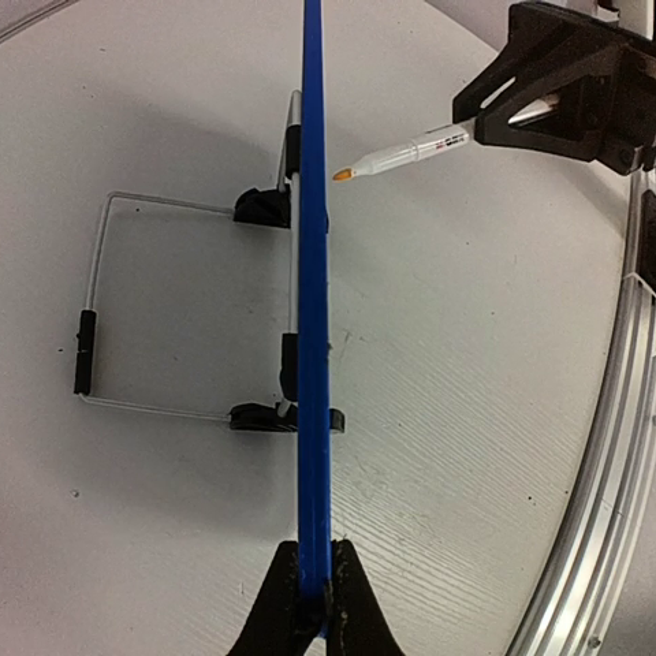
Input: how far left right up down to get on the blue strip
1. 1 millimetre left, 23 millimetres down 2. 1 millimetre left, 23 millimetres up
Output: 2
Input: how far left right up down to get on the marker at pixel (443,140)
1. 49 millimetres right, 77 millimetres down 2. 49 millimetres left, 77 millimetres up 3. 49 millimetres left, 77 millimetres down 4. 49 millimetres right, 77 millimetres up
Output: 4
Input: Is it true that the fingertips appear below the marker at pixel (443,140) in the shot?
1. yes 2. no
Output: 1
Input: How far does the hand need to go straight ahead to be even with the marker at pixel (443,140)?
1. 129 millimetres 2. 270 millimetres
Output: 1
